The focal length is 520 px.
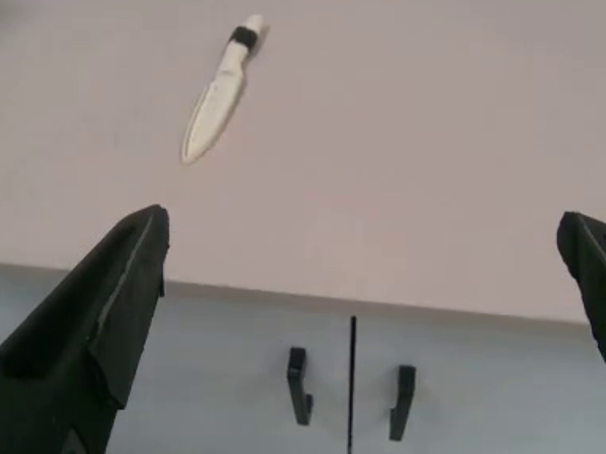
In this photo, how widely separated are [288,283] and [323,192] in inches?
2.69

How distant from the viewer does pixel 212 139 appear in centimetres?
36.4

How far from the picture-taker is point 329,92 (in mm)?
390

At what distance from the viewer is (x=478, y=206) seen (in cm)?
31.8

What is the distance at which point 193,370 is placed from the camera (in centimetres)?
42.8

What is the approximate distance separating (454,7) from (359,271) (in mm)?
293

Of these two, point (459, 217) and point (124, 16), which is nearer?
point (459, 217)

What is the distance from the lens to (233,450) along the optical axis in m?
0.566

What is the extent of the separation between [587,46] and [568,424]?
0.989 feet

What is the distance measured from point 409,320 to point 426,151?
0.120 m

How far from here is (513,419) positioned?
38.6cm

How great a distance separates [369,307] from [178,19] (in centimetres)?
31.6

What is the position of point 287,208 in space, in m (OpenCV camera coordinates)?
(-0.010, -0.012, 0.328)

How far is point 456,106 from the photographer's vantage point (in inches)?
14.79

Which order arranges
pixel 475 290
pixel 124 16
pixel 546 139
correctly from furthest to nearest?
pixel 124 16 → pixel 546 139 → pixel 475 290

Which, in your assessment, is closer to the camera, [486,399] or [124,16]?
[486,399]

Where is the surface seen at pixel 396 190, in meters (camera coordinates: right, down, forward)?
(0.059, -0.023, 0.329)

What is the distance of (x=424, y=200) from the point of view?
0.324m

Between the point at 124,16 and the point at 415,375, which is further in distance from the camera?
the point at 124,16

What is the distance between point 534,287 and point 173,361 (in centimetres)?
28.2

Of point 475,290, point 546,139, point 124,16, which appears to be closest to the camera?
point 475,290

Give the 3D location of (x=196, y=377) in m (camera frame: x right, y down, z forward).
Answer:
(-0.089, 0.127, 0.440)

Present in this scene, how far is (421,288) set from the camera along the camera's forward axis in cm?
28.9
